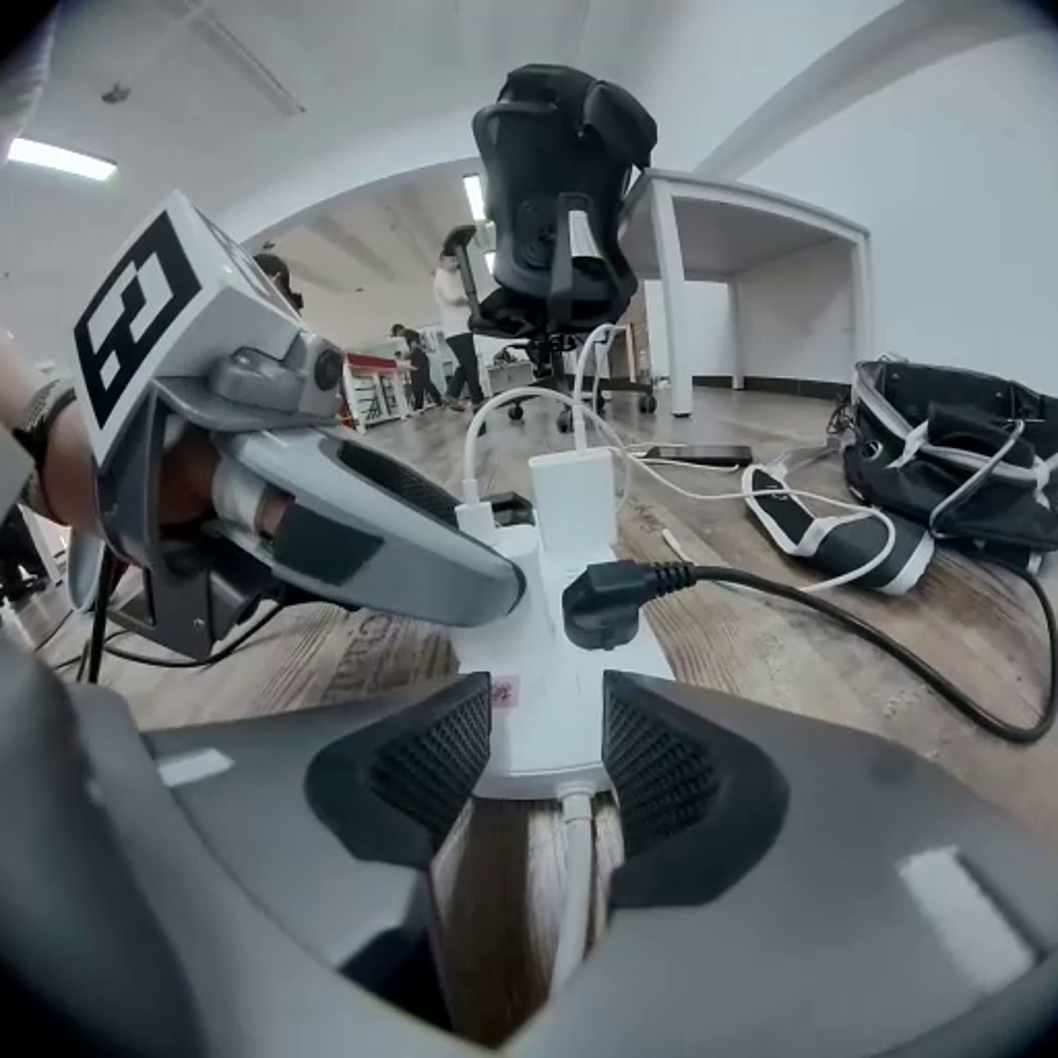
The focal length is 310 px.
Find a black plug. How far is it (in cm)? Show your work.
Location: (600, 608)
Edges: (628, 561), (628, 641)
Span in the image = 641 - 561 = 80 px
Actual span ≈ 3.5 cm
Distance from the camera = focal length · actual span / span in the image = 310 · 3.5 / 80 = 13.6 cm
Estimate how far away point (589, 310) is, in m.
0.837
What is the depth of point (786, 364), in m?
1.366
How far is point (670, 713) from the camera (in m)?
0.075
